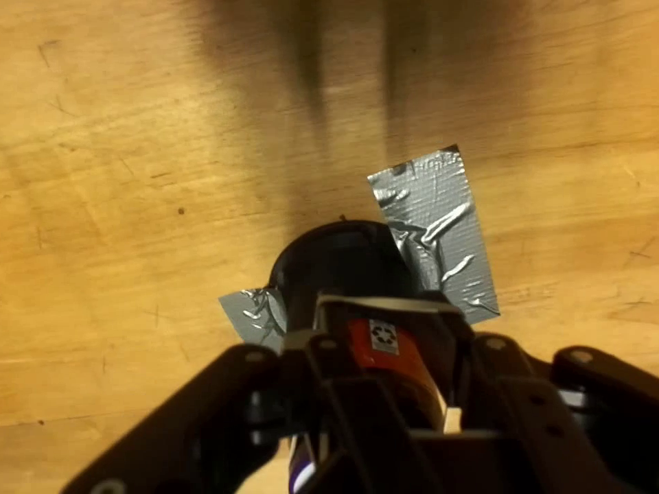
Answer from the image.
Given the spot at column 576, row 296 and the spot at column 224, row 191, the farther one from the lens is the spot at column 576, row 296.
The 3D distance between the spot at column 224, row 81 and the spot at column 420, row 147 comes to one hundred six millimetres.
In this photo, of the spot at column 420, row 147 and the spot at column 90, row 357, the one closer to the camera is the spot at column 420, row 147.
